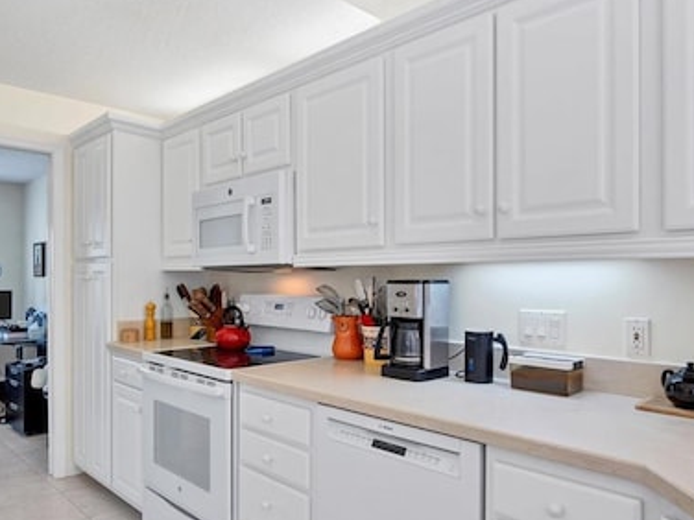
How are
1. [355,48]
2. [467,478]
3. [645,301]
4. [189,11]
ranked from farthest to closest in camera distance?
1. [189,11]
2. [355,48]
3. [645,301]
4. [467,478]

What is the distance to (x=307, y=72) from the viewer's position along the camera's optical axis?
2.27m

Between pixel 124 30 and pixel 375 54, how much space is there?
4.54ft

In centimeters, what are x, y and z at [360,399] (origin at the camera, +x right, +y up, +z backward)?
(4, -43, -158)

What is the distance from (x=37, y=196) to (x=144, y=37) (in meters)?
4.66

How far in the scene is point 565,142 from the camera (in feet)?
5.00

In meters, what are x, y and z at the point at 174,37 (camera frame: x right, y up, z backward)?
(-0.87, 1.11, -2.71)

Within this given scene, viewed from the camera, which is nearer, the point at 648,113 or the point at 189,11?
the point at 648,113

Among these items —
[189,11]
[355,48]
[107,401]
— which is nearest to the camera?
[355,48]

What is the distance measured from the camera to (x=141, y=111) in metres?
3.86

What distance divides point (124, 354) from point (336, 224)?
4.92ft

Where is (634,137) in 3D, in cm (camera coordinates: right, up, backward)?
(74, 31, -141)

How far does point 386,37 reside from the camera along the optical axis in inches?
78.2

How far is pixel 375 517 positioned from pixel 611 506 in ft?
2.25

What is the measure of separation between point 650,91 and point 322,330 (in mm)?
1689

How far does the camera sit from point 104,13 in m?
2.47

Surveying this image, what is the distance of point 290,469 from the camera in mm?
1787

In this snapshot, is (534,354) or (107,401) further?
(107,401)

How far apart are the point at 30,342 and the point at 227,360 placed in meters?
3.76

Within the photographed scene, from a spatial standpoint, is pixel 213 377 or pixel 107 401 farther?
pixel 107 401

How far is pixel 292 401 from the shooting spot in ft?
5.92

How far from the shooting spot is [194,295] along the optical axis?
3233 mm

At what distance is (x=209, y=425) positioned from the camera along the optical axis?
2114 mm
